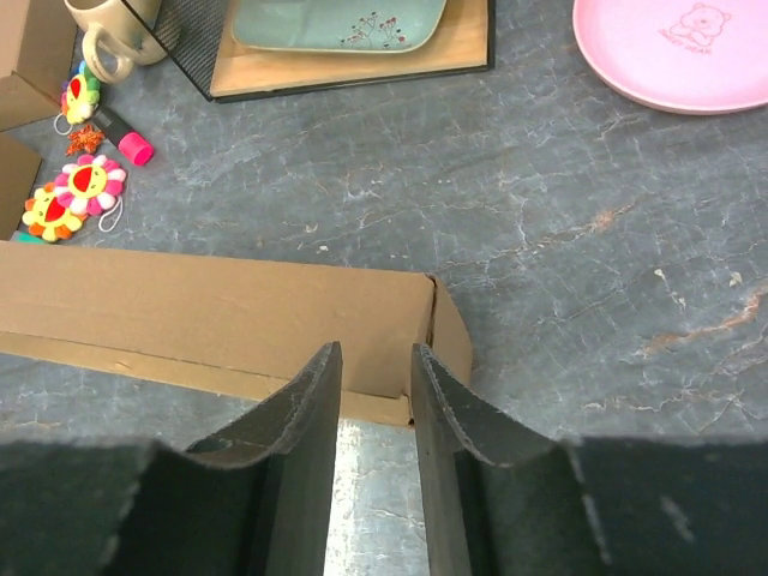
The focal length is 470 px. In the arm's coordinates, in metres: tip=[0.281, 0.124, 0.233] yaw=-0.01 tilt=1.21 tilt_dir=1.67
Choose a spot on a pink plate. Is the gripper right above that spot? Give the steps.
Pink plate: at (689, 57)
Going straight down, the gripper lands at: (392, 365)
Gap right in the image ≈ 0.203 m
Gap up in the image ≈ 0.269 m
Image right, in the arm's axes = (cos(yaw), sin(yaw)) = (cos(-0.01), sin(-0.01)) = (1.000, -0.010)
Image up, in the arm's axes = (-sin(yaw), cos(yaw)) = (0.010, 1.000)
Move = gap right · image right + gap up · image up = 0.203 · (1.000, -0.010) + 0.269 · (0.010, 1.000) = (0.206, 0.267) m
New position = tip + move = (0.281, 0.124) + (0.206, 0.267) = (0.487, 0.391) m
Distance to move = √(0.206² + 0.267²) = 0.337 m
Lined up (within 0.02 m)? 0.337 ≥ 0.02, so no
